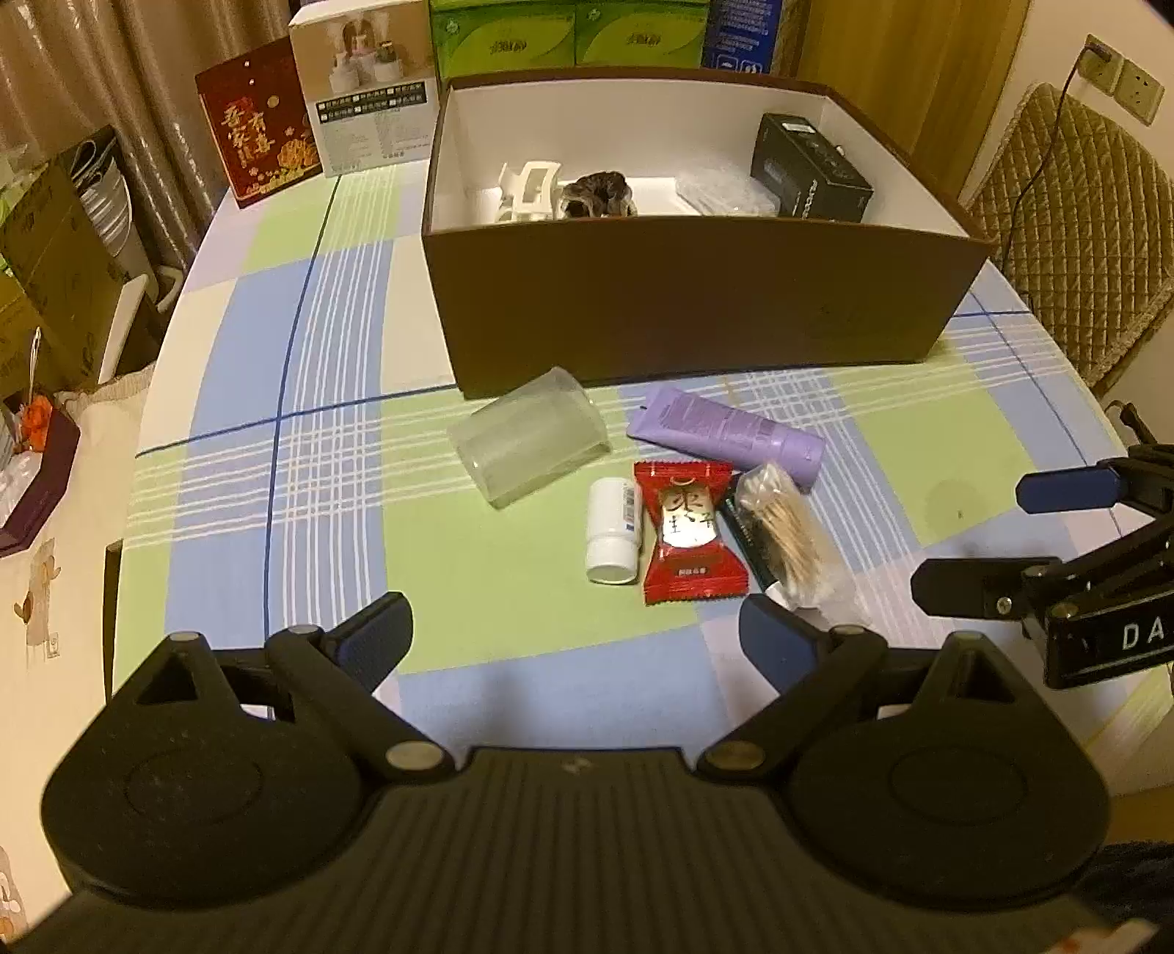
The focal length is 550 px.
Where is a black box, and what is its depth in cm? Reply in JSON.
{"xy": [807, 175], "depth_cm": 34.0}
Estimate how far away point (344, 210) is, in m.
0.406
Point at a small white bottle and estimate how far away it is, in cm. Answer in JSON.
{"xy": [613, 529], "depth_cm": 24.5}
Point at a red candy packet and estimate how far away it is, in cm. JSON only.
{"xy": [690, 531], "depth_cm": 24.6}
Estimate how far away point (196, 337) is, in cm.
33.1
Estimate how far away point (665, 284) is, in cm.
25.4
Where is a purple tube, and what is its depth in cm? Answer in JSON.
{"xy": [726, 436], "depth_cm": 28.1}
